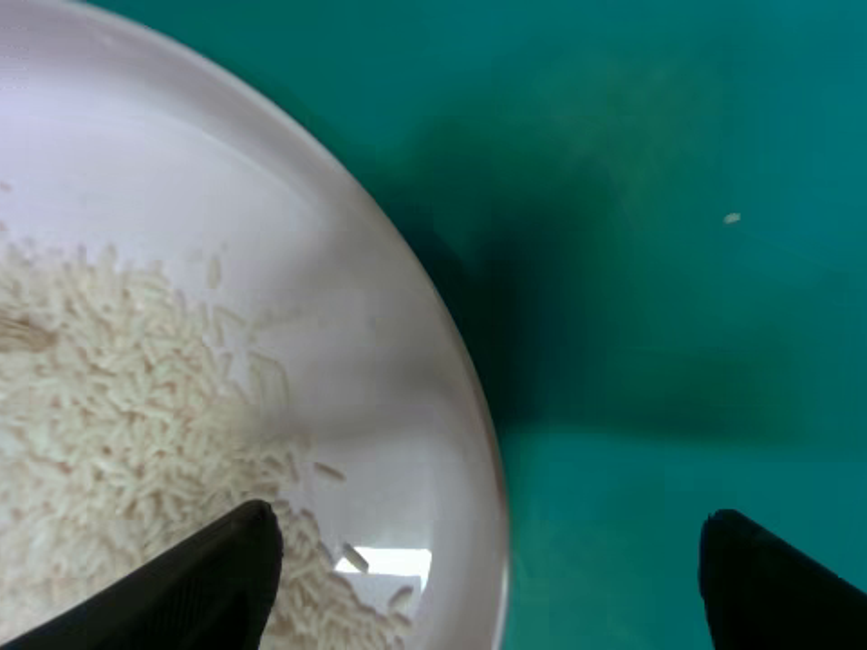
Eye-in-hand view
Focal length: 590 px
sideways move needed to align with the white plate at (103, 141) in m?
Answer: 0.072 metres to the left
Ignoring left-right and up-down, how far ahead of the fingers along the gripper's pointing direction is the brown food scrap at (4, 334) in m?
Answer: 0.028 metres
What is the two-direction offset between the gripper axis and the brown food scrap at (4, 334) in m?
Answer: 0.093 metres to the left and 0.022 metres up
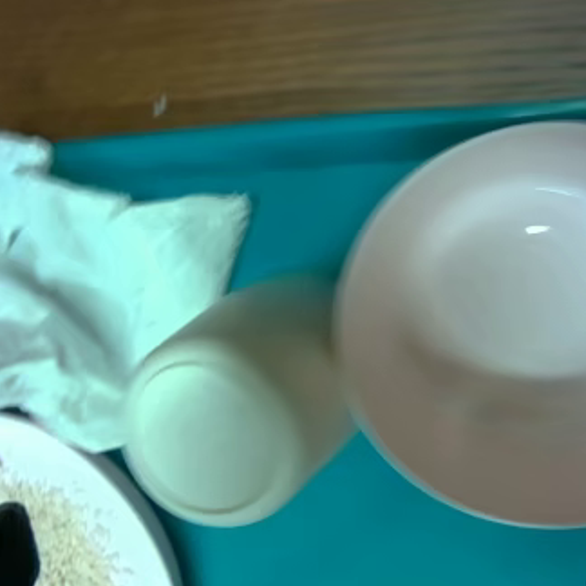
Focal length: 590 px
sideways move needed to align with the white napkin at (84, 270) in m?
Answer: 0.097 metres to the left
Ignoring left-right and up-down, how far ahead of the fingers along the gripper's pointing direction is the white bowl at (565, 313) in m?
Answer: 0.119 metres
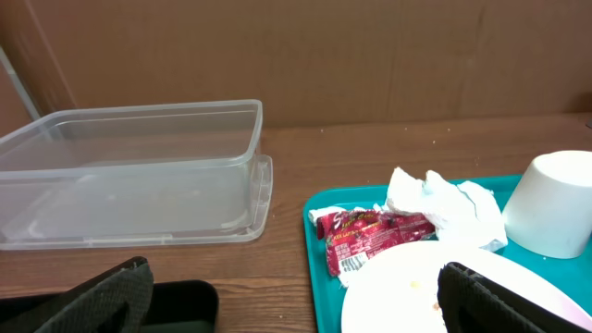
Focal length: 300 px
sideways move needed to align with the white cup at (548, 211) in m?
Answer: 0.237 metres to the right
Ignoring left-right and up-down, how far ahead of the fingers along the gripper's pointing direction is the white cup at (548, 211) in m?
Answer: 0.165 metres
